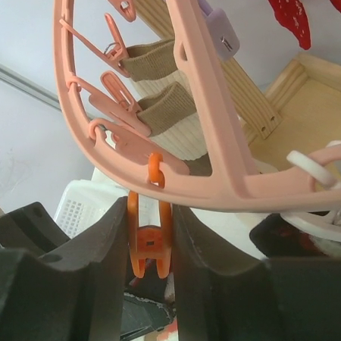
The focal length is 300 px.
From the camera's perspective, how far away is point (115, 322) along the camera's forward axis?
9.1cm

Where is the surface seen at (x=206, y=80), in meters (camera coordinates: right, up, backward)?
(0.012, 0.031, -0.101)

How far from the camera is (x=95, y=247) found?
0.270ft

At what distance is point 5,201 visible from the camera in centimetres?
73.6

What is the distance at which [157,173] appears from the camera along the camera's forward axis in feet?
0.39

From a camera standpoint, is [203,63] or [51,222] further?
[51,222]

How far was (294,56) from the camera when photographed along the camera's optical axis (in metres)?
0.48

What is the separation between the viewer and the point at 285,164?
0.47 m

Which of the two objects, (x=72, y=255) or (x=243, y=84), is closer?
(x=72, y=255)

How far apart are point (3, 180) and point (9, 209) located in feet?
0.25

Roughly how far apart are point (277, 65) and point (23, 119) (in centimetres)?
63.9

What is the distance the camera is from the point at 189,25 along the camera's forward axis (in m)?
0.11

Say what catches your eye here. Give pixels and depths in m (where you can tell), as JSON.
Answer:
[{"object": "orange clip", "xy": [151, 245], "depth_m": 0.127}, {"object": "hanger", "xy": [211, 158]}]

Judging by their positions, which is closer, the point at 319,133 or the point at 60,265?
the point at 60,265

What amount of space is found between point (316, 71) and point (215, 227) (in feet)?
0.97

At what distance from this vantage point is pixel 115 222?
0.10m

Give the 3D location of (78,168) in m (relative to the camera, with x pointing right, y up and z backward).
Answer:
(-0.284, 0.006, -0.895)

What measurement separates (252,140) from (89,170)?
0.57 metres
